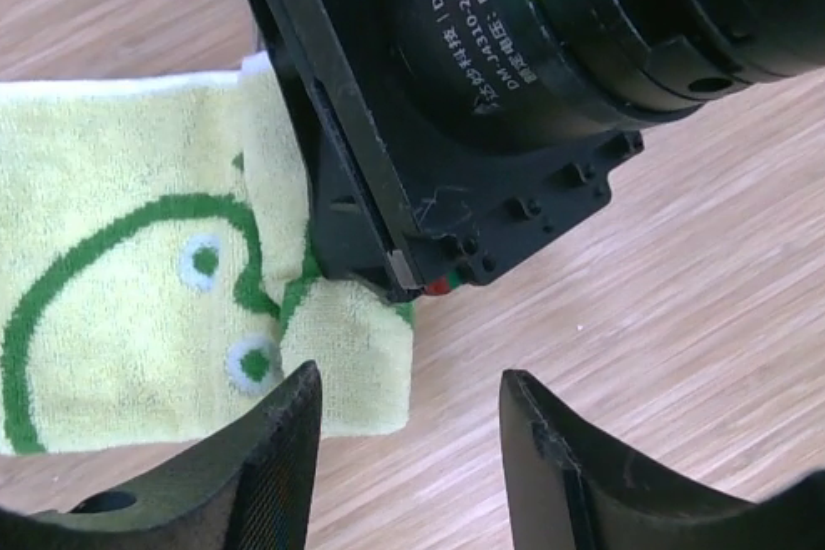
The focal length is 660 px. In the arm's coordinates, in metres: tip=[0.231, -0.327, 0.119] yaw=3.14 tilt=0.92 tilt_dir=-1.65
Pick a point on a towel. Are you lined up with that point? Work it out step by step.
Towel: pixel (122, 286)
Where the gripper would land if lowered straight down: (393, 365)
Gap right in the picture ≈ -0.097 m
Gap up in the picture ≈ 0.029 m
Picture right, in the arm's axes = (cos(yaw), sin(yaw)) = (cos(3.14), sin(3.14)) = (-1.000, 0.002)
Picture up, in the arm's axes = (-sin(yaw), cos(yaw)) = (-0.002, -1.000)
Move = gap right * picture right + gap up * picture up = -0.097 * (-1.000, 0.002) + 0.029 * (-0.002, -1.000) = (0.097, -0.029) m
Goal = tip + move = (0.231, -0.327) + (0.097, -0.029) = (0.328, -0.356) m
Length of the move = sqrt(0.097^2 + (-0.029)^2) = 0.101 m
Lined up (within 0.02 m)? 0.101 >= 0.02, so no
